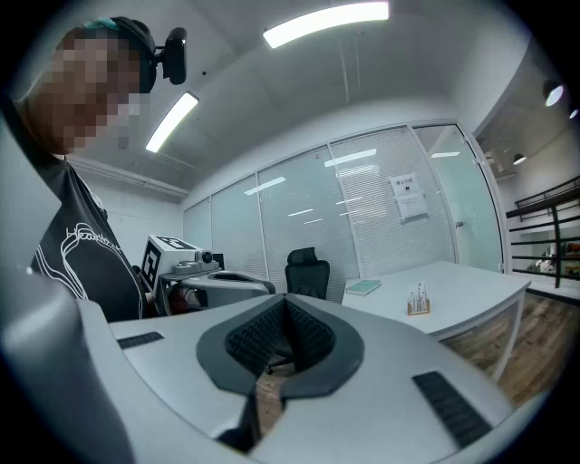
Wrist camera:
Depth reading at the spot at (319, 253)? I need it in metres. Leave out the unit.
1.49
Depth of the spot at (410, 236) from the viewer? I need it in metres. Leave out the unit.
1.11
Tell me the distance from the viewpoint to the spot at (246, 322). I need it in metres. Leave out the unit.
0.07
